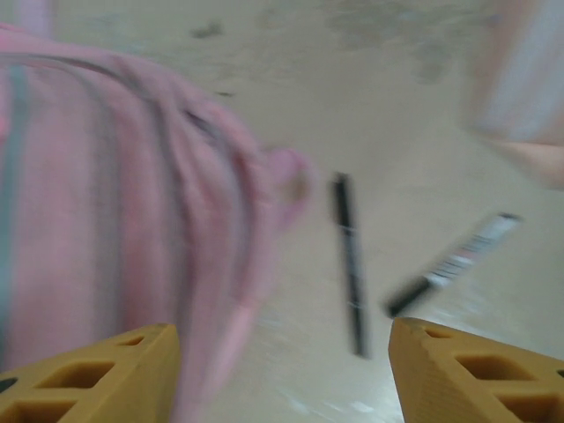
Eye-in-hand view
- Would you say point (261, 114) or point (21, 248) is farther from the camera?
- Point (261, 114)
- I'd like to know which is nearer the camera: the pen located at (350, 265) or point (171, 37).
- The pen located at (350, 265)
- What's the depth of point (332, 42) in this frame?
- 339 mm
